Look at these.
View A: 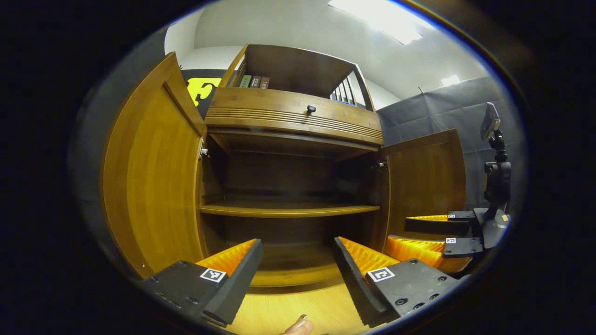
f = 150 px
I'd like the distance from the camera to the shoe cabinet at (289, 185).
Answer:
It's about 70.8cm away.
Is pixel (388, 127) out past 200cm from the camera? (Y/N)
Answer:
N
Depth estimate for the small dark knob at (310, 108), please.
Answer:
Looks like 38.6cm.
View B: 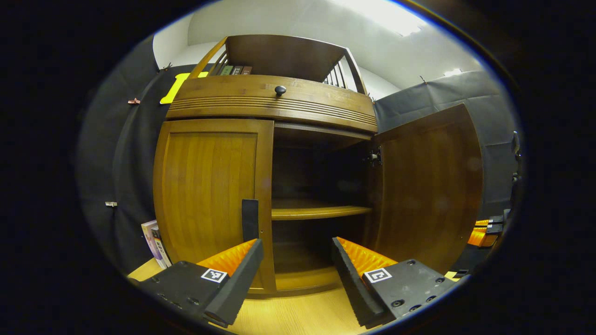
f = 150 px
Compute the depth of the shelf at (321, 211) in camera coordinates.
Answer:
Depth: 33.3cm.
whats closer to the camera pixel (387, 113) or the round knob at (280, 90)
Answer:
Closer: the round knob at (280, 90)
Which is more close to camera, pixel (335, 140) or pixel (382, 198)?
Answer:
Closer: pixel (382, 198)
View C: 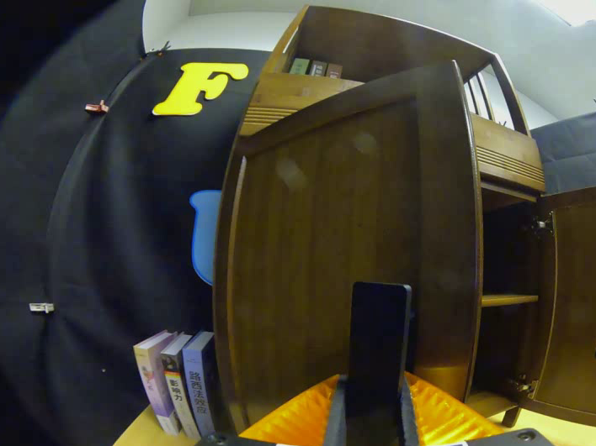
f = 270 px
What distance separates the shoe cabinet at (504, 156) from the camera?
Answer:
I'd estimate 37.4cm.
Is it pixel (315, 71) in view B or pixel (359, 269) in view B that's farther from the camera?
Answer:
The more distant is pixel (315, 71) in view B.
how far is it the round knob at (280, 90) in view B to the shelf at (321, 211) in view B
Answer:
~33.7cm
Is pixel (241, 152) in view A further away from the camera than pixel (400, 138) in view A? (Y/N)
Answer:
N
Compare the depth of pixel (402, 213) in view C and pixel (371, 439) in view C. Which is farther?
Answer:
Pixel (402, 213) in view C is the farther one.
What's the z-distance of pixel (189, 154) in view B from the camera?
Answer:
Pixel (189, 154) in view B sits about 25.8cm away.
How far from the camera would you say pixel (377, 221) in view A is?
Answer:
Depth: 43.8cm.
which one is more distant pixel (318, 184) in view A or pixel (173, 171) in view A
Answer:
Pixel (318, 184) in view A.
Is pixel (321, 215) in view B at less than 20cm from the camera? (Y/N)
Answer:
N
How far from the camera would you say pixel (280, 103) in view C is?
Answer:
It's roughly 36.7cm from the lens.
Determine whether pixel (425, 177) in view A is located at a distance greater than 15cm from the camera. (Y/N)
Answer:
Y
